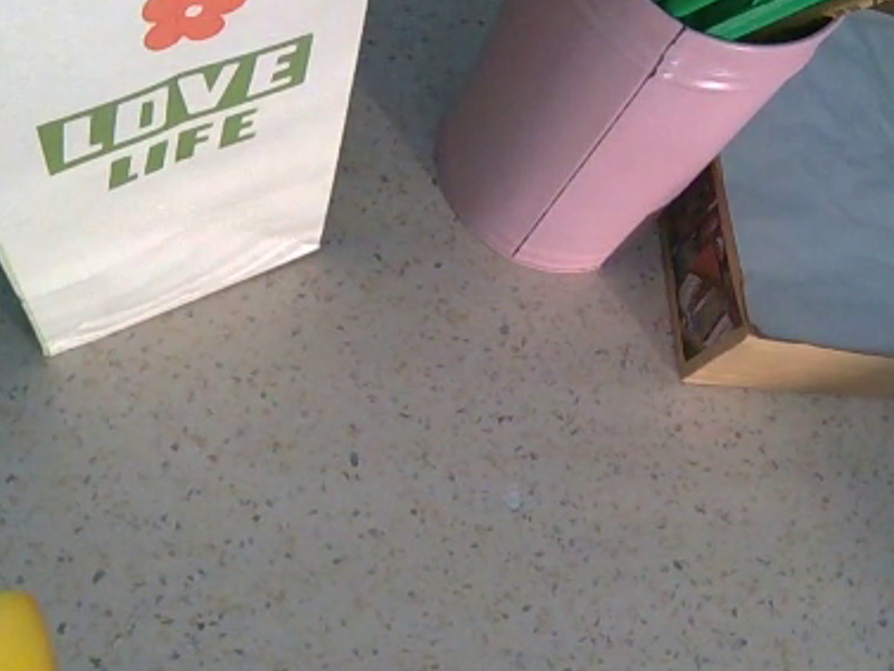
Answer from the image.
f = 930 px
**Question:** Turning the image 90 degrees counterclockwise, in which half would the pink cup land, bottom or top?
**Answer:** top

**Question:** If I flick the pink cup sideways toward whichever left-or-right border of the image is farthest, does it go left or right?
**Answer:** left

